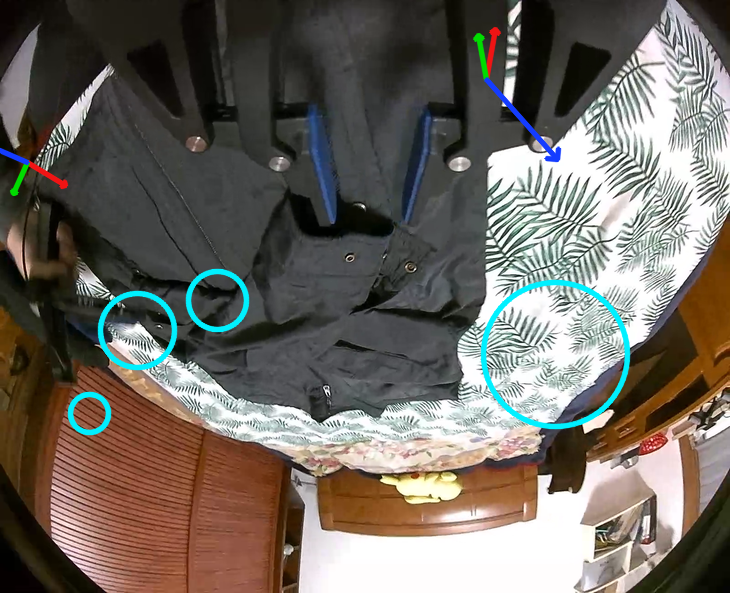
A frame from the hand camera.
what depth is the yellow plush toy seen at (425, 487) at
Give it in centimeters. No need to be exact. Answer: 127 cm.
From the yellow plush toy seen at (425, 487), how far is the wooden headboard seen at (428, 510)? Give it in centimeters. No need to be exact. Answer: 27 cm.
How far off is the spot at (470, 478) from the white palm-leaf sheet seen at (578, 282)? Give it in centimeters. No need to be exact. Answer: 162 cm.
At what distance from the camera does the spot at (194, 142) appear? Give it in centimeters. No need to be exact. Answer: 6 cm.
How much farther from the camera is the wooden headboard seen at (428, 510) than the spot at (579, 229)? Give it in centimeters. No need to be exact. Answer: 109 cm.
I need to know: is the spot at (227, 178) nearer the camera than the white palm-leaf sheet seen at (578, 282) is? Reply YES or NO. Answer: YES.
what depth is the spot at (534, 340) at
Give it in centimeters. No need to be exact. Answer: 34 cm.
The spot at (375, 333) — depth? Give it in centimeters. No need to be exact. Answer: 34 cm.
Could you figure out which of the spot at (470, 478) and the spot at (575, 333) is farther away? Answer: The spot at (470, 478).
